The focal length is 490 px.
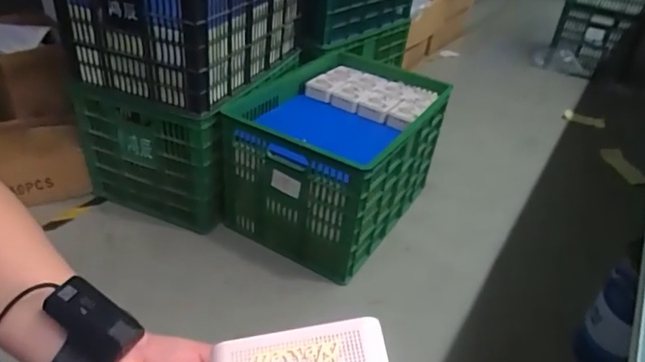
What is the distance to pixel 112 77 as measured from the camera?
129.6cm

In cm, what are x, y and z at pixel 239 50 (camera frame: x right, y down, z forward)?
(-22.7, -35.5, 134.3)

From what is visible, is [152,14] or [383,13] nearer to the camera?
[152,14]

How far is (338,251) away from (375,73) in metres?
0.669

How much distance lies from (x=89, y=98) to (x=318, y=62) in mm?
709

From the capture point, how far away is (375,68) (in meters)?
1.679

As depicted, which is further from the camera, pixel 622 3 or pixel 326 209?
pixel 622 3

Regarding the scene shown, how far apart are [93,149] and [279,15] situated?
687 millimetres

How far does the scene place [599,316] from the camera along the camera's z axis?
3.855ft

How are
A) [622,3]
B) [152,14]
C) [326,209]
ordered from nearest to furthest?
[152,14]
[326,209]
[622,3]

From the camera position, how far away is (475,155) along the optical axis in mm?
2023

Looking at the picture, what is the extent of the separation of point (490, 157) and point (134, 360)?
6.117 ft

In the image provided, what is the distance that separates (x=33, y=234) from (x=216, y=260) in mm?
1158

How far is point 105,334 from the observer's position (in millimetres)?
343

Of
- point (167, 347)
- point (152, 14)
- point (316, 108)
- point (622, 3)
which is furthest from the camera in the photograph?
point (622, 3)

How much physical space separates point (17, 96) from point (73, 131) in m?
0.330

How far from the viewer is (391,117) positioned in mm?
1457

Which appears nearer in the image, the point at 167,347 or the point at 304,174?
the point at 167,347

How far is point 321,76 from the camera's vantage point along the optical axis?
1.557 metres

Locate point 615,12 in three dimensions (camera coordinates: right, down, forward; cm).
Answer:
(137.1, -78.8, 233.7)

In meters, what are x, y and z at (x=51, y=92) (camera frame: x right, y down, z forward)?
(-0.884, -0.290, 1.595)

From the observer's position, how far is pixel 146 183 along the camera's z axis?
4.845 ft

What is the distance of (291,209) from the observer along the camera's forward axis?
1345 mm
